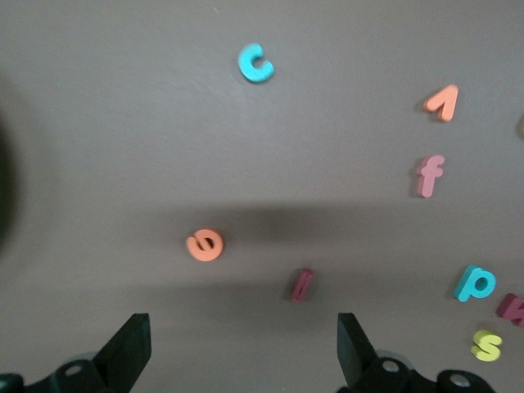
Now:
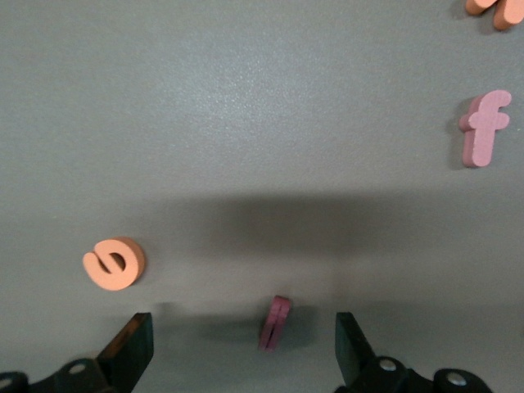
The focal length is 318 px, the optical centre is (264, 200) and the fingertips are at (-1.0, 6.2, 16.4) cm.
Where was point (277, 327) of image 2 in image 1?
[304, 287]
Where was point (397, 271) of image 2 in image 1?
[376, 255]
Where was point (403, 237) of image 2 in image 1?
[381, 235]
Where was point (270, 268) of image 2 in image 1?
[301, 251]
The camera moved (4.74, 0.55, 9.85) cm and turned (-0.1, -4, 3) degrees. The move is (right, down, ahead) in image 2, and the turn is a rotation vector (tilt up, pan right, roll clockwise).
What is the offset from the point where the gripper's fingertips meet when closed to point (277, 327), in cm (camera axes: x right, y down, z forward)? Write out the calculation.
Same point in image 1: (304, 287)
Lens distortion: small
Corrected for the turn = (304, 287) rotated by (0.1, 4, -3) degrees = (331, 285)
Shift in x = 331 − 277 = 54 px
Pixels from centre = 331 − 264 = 67 px
Depth = (focal length × move right − pixels from centre × move ahead) ÷ shift = (318 × 4.74 − 67 × 9.85) ÷ 54 = (1507.32 − 659.95) ÷ 54 = 847.37 ÷ 54 = 15.7 cm
Right of the camera = (x − centre x) × depth ÷ focal length = (277 − 264) × 15.7 ÷ 318 = 0.6 cm
Down from the camera = (y − centre y) × depth ÷ focal length = (327 − 200) × 15.7 ÷ 318 = 6.3 cm
From the fingertips = (right, down, depth) − fingertips = (0.6, 6.3, 15.7) − (-1.0, 6.2, 16.4) = (1.6, 0.1, -0.7) cm
Between the fingers? yes
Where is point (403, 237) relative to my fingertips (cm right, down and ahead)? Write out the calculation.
Same point in image 1: (381, 235)
Lens distortion: small
Corrected for the turn = (381, 235) rotated by (0.1, 4, -3) degrees = (409, 229)
Shift in y = 229 − 237 = -8 px, too small to triangulate
Depth by eye ≈ 15.3 cm
Right of the camera = (x − centre x) × depth ÷ focal length = (403 − 264) × 15.3 ÷ 318 = 6.7 cm
Down from the camera = (y − centre y) × depth ÷ focal length = (237 − 200) × 15.3 ÷ 318 = 1.8 cm
From the fingertips = (right, down, depth) − fingertips = (6.7, 1.8, 15.3) − (-1.0, 6.2, 16.4) = (7.7, -4.4, -1.1) cm
Between the fingers? no
